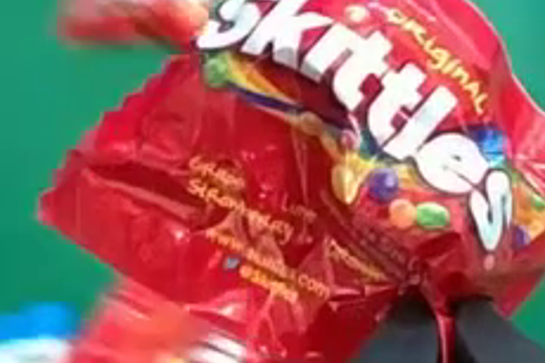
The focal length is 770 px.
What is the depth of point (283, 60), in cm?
10.7
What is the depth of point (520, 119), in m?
0.119
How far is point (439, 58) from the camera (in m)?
0.112
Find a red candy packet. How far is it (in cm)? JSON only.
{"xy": [330, 169], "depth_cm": 10.9}
